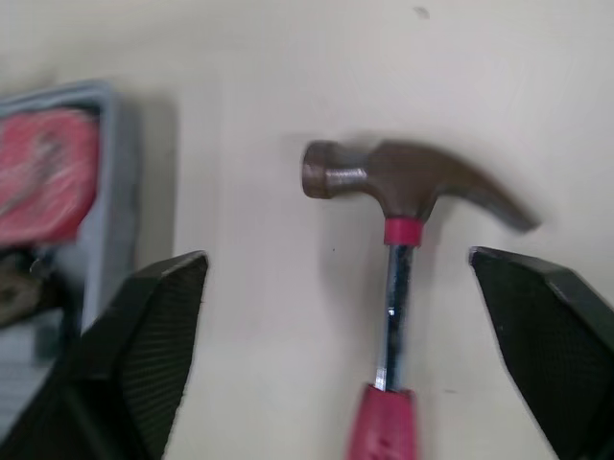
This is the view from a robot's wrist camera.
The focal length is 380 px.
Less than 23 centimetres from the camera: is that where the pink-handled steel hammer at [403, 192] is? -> yes
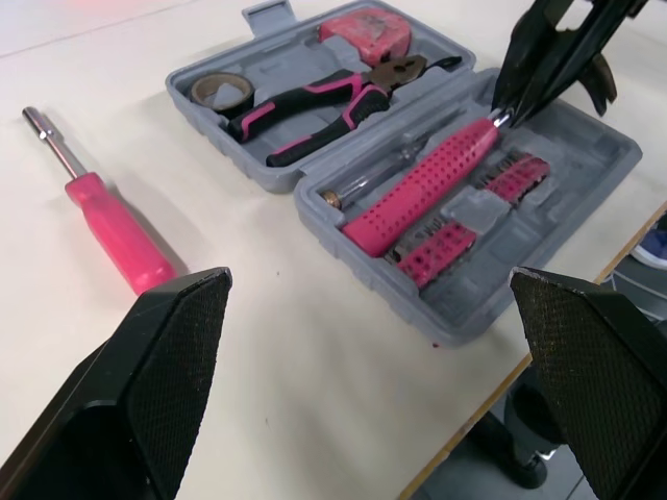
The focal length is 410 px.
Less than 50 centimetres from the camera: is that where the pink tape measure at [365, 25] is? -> yes
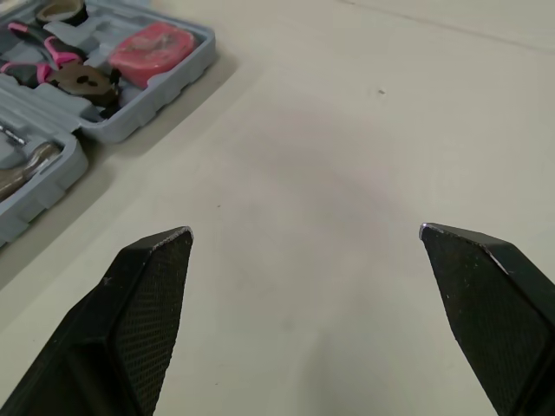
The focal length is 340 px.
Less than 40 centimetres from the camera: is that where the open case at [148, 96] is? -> yes
